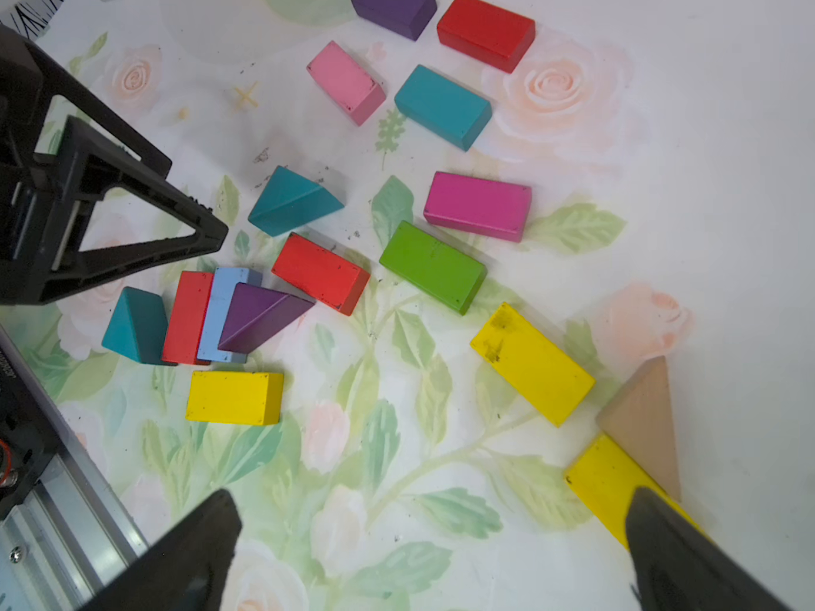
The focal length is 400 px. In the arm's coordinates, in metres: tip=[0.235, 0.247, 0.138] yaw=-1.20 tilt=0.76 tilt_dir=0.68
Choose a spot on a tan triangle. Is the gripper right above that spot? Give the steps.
Tan triangle: at (634, 417)
Where the gripper would land: (499, 441)
Error right in the picture ≈ 0.063 m
Error up in the picture ≈ 0.014 m
Picture right, in the arm's axes = (cos(yaw), sin(yaw)) = (cos(-1.20), sin(-1.20)) = (0.362, -0.932)
Picture up, in the arm's axes = (-sin(yaw), cos(yaw)) = (0.932, 0.362)
Move = error right × picture right + error up × picture up = 0.063 × (0.362, -0.932) + 0.014 × (0.932, 0.362) = (0.036, -0.054) m
Target = tip + move = (0.235, 0.247) + (0.036, -0.054) = (0.271, 0.193) m
Distance to move = √(0.036² + (-0.054)²) = 0.065 m
Lined up (within 0.02 m)? 0.065 ≥ 0.02, so no
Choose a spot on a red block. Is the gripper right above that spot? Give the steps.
Red block: at (481, 30)
Where the gripper would land: (499, 441)
Error right in the picture ≈ 0.000 m
Error up in the picture ≈ 0.238 m
Picture right, in the arm's axes = (cos(yaw), sin(yaw)) = (cos(-1.20), sin(-1.20)) = (0.362, -0.932)
Picture up, in the arm's axes = (-sin(yaw), cos(yaw)) = (0.932, 0.362)
Move = error right × picture right + error up × picture up = 0.000 × (0.362, -0.932) + 0.238 × (0.932, 0.362) = (0.222, 0.086) m
Target = tip + move = (0.235, 0.247) + (0.222, 0.086) = (0.457, 0.333) m
Distance to move = √(0.222² + 0.086²) = 0.238 m
Lined up (within 0.02 m)? 0.238 ≥ 0.02, so no
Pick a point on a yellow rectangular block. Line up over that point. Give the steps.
Yellow rectangular block: at (540, 371)
Where the gripper would land: (499, 441)
Error right in the picture ≈ 0.025 m
Error up in the picture ≈ 0.033 m
Picture right, in the arm's axes = (cos(yaw), sin(yaw)) = (cos(-1.20), sin(-1.20)) = (0.362, -0.932)
Picture up, in the arm's axes = (-sin(yaw), cos(yaw)) = (0.932, 0.362)
Move = error right × picture right + error up × picture up = 0.025 × (0.362, -0.932) + 0.033 × (0.932, 0.362) = (0.040, -0.011) m
Target = tip + move = (0.235, 0.247) + (0.040, -0.011) = (0.275, 0.236) m
Distance to move = √(0.040² + (-0.011)²) = 0.041 m
Lined up to begin with (within 0.02 m)? 0.041 ≥ 0.02, so no
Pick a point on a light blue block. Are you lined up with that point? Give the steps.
Light blue block: at (438, 104)
Where the gripper would land: (499, 441)
Error right in the picture ≈ -0.030 m
Error up in the picture ≈ 0.192 m
Picture right, in the arm's axes = (cos(yaw), sin(yaw)) = (cos(-1.20), sin(-1.20)) = (0.362, -0.932)
Picture up, in the arm's axes = (-sin(yaw), cos(yaw)) = (0.932, 0.362)
Move = error right × picture right + error up × picture up = -0.030 × (0.362, -0.932) + 0.192 × (0.932, 0.362) = (0.168, 0.097) m
Target = tip + move = (0.235, 0.247) + (0.168, 0.097) = (0.403, 0.344) m
Distance to move = √(0.168² + 0.097²) = 0.194 m
Lined up (within 0.02 m)? 0.194 ≥ 0.02, so no
